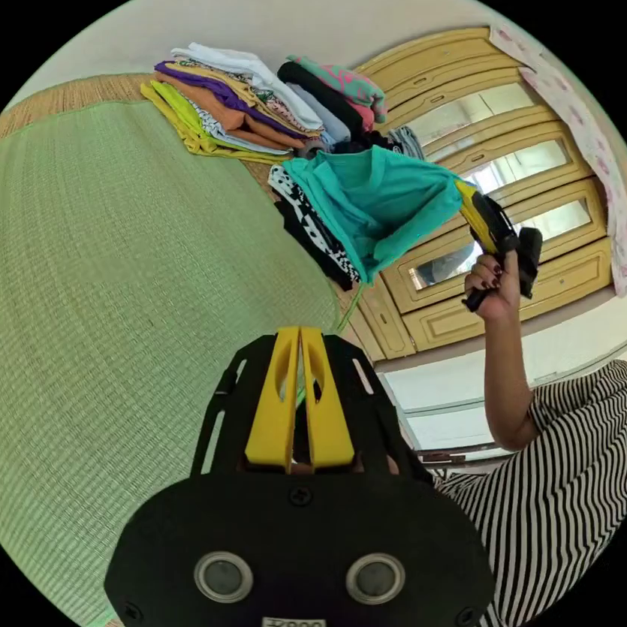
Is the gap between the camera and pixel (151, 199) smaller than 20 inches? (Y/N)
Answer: Y.
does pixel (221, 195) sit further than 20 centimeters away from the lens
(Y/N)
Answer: Y.
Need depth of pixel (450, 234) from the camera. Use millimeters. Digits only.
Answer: 1172
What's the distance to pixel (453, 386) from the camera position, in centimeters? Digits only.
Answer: 155.7
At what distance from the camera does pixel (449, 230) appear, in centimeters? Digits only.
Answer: 116.1
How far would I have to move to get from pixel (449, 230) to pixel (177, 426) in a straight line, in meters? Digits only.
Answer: 1.577
